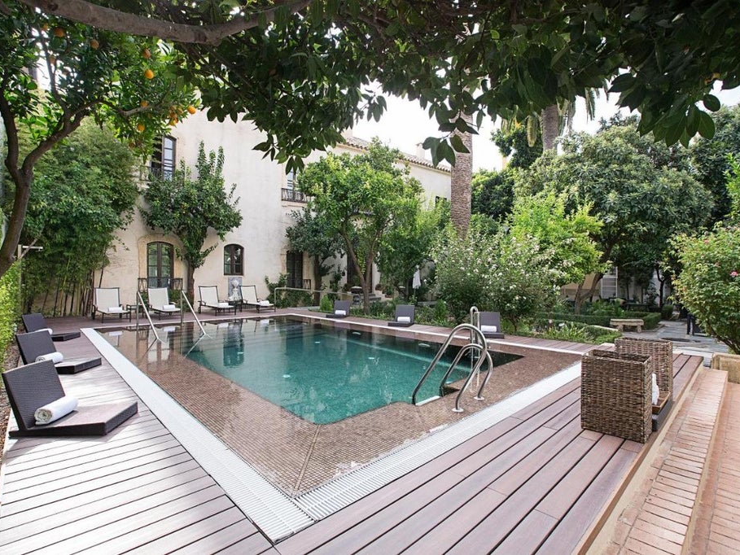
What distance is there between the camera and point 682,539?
7.15 ft

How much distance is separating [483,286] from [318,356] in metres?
4.45

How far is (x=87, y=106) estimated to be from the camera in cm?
356

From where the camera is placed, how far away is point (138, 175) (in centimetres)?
1332

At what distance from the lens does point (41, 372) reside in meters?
3.54

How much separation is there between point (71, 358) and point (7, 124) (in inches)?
169

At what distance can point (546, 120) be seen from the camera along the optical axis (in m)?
17.8

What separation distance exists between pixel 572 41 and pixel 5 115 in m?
4.17

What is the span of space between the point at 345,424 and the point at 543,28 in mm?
3672

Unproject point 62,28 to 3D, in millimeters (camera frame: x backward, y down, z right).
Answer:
(-3150, -2022, -2499)

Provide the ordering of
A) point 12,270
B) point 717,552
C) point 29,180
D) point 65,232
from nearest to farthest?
point 717,552 → point 29,180 → point 12,270 → point 65,232

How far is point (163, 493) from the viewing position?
2.50 metres

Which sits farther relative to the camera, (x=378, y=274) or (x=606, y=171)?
(x=378, y=274)

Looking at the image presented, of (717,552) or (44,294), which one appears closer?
(717,552)

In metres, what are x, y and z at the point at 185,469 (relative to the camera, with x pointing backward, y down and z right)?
(-2.84, 1.39, -1.34)

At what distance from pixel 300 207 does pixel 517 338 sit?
12.1 metres

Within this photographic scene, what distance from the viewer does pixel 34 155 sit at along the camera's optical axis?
3.28 m

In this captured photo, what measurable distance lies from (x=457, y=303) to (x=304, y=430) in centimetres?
710

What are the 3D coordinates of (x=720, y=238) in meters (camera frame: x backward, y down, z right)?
(-6.72, -0.64, 5.77)

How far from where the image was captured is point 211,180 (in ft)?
46.6

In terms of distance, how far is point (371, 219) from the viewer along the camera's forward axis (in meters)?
13.5

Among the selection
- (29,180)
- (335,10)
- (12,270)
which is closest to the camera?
(335,10)

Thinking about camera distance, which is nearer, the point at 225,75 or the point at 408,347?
the point at 225,75
